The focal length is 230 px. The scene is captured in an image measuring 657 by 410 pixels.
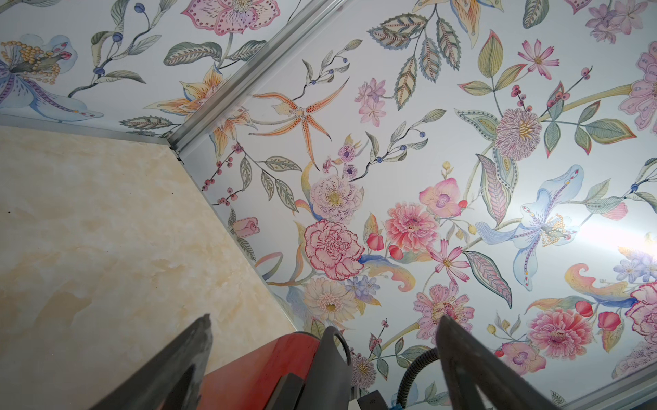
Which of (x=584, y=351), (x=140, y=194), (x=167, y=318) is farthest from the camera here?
(x=584, y=351)

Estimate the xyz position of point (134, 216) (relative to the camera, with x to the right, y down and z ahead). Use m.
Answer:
(-0.281, 0.023, 0.338)

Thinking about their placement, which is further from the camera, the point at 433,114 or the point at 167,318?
the point at 433,114

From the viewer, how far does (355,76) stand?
1.679 ft

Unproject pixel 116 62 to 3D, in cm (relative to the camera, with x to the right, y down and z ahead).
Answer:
(-29.6, -18.3, 32.6)

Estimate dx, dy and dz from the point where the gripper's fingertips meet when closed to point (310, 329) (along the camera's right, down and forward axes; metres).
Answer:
(-0.040, 0.265, 0.503)

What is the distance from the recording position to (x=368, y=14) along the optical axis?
493 millimetres

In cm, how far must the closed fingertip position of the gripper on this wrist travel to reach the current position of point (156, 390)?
5.7

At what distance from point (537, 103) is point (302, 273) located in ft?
2.05

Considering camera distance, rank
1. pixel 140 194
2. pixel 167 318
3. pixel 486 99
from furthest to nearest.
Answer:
pixel 486 99 > pixel 140 194 > pixel 167 318

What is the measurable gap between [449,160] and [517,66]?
216 millimetres

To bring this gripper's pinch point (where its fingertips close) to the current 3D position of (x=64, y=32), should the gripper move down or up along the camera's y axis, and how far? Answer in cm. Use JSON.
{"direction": "up", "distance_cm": 22.9}

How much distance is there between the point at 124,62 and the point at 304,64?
1.065ft

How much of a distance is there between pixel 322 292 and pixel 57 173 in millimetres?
507

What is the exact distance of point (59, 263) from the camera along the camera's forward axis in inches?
9.31

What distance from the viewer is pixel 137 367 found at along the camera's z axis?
0.24 metres

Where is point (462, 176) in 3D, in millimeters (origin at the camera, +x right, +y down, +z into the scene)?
(303, -50, 510)

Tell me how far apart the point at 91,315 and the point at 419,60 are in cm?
64.3

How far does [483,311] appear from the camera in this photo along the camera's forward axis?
1.778 ft

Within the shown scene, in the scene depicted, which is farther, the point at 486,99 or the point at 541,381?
the point at 541,381

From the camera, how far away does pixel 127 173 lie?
14.56 inches

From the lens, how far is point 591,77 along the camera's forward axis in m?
0.46

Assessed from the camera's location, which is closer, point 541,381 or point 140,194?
point 140,194

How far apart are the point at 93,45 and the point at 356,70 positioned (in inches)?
16.98

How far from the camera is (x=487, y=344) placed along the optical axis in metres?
0.55

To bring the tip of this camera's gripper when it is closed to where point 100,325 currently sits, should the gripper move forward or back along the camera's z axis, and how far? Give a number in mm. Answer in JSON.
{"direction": "forward", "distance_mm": 141}

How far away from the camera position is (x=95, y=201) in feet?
1.00
